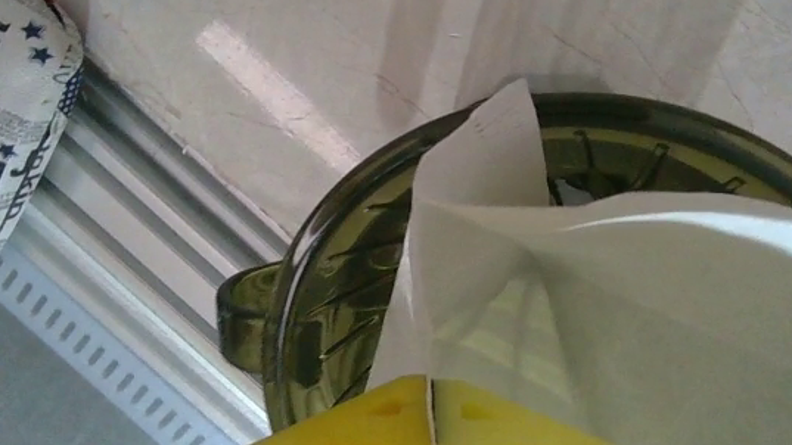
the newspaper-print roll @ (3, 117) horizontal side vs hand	Left.
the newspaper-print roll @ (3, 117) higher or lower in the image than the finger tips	Higher.
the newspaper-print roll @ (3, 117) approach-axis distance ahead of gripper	18 centimeters.
